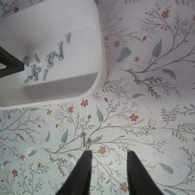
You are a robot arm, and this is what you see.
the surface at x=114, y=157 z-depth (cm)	21
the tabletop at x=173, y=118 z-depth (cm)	17
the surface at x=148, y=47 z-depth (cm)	19
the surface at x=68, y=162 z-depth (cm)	25
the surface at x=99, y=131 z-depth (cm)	22
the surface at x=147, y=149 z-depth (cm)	19
